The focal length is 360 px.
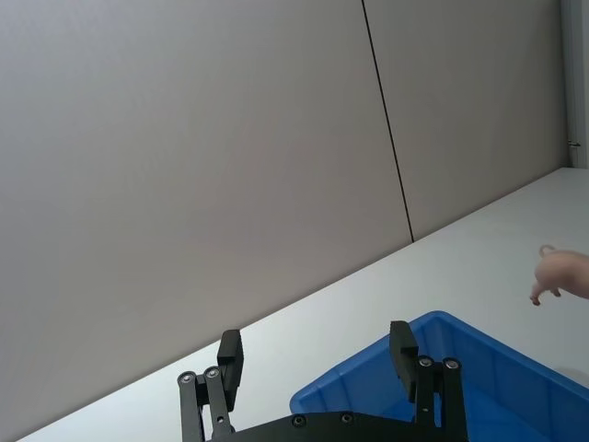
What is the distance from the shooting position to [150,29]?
1.500 ft

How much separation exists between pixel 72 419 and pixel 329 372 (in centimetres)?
37.1

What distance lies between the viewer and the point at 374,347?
1.099 feet

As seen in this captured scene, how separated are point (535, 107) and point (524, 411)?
651mm

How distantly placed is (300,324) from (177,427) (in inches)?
7.95

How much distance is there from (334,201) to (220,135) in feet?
0.690

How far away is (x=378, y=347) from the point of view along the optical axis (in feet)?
1.097

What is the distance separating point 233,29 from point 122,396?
0.519 metres

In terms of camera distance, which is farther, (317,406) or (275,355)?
(275,355)

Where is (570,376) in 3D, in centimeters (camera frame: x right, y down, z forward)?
(25.5, 14.9, 33.4)

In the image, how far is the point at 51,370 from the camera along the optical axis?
18.62 inches

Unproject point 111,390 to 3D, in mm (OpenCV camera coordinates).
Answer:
(-261, 249, 509)

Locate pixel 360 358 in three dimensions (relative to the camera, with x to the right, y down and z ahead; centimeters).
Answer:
(5.8, 13.0, 32.8)

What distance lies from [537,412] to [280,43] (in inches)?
20.26

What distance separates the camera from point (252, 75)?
1.690ft

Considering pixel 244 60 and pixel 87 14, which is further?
pixel 244 60

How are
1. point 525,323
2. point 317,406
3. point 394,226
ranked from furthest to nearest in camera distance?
1. point 394,226
2. point 525,323
3. point 317,406

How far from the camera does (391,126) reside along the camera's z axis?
24.22 inches

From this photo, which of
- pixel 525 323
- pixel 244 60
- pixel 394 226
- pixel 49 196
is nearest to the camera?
pixel 525 323

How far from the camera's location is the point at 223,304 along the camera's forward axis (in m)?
0.552

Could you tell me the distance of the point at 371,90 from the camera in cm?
58.9

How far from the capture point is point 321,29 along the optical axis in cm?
54.1

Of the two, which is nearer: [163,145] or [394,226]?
[163,145]
